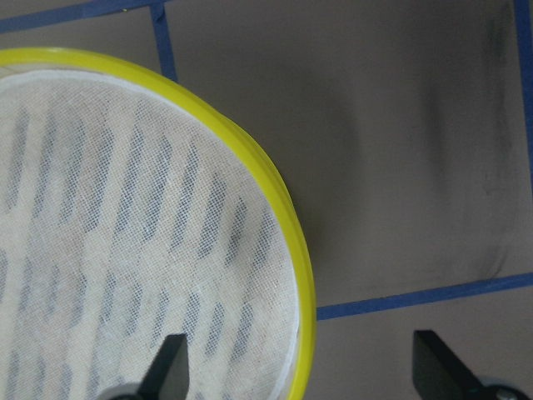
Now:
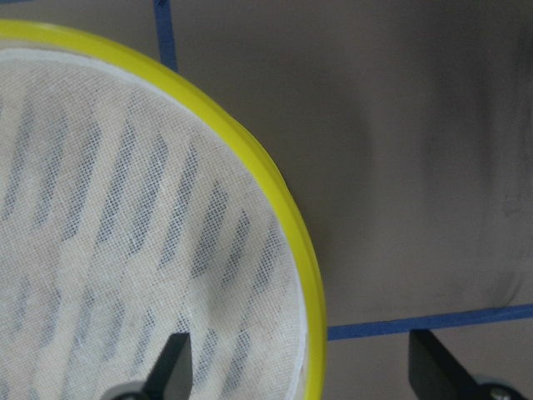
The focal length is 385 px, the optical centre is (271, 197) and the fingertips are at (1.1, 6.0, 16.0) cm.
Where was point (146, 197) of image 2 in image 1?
[155, 191]
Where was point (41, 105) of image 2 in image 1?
[61, 117]
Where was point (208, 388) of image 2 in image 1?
[219, 355]
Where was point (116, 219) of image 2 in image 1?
[130, 211]
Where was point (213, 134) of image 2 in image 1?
[210, 132]
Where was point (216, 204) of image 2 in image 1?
[216, 193]
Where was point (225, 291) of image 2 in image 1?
[228, 268]
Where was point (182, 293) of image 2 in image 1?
[191, 272]
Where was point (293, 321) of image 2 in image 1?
[289, 292]
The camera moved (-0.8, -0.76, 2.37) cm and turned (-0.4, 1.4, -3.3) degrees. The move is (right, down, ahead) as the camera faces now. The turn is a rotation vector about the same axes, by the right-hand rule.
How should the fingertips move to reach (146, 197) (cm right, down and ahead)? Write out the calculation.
In image 1: (155, 191)
Lens distortion: small
Corrected for the turn = (155, 191) rotated by (0.4, -1.4, 3.3) degrees = (145, 181)
Parallax in y = 181 - 197 = -16 px
Pixels from centre = 181 - 197 = -16 px
Depth = (focal length × move down - pixels from centre × move ahead) / parallax = (385 × (-0.76) - (-16) × 2.37) / (-16) = (-292.6 - (-37.92)) / (-16) = -254.68 / (-16) = 15.9 cm
Right of the camera = (x - centre x) × depth / focal length = (146 - 271) × 15.9 / 385 = -5.2 cm
Down from the camera = (y - centre y) × depth / focal length = (197 - 197) × 15.9 / 385 = 0.0 cm
Offset = (right, down, depth) - fingertips = (-5.2, 0.0, 15.9) - (1.1, 6.0, 16.0) = (-6.3, -6.0, -0.1) cm
Would the fingertips close on that exact spot? no
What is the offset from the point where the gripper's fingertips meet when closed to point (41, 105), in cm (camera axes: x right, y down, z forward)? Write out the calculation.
In image 1: (61, 117)
Lens distortion: small, but there's too little parallax to triangulate reliably
Depth ≈ 15.7 cm
Right of the camera = (x - centre x) × depth / focal length = (41 - 271) × 15.7 / 385 = -9.4 cm
Down from the camera = (y - centre y) × depth / focal length = (105 - 197) × 15.7 / 385 = -3.8 cm
Offset = (right, down, depth) - fingertips = (-9.4, -3.8, 15.7) - (1.1, 6.0, 16.0) = (-10.5, -9.8, -0.3) cm
Would the fingertips close on that exact spot? no
